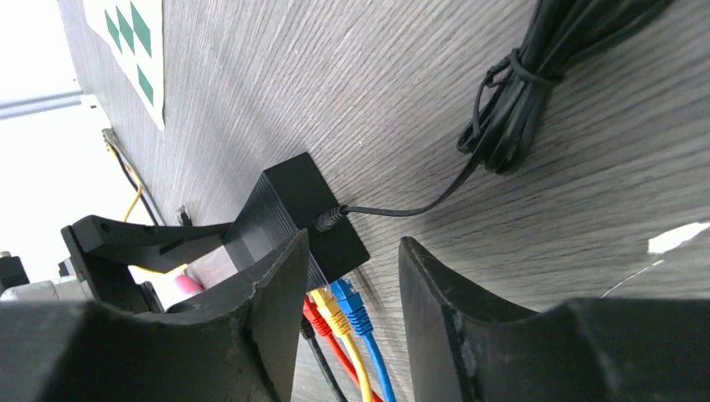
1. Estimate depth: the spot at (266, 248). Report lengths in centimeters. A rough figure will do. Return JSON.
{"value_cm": 22}
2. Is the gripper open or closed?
The gripper is open, with a gap between its fingers.
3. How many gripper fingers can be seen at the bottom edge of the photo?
Two
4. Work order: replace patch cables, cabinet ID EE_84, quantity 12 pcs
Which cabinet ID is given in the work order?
EE_84
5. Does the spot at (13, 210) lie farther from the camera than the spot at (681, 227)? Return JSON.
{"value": true}
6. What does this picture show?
A black two-fingered gripper is over a grey wood-grain surface, near a black box-shaped device with a cord attached and some colorful cables.
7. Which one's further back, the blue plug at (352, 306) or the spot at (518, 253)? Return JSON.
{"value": "blue plug at (352, 306)"}
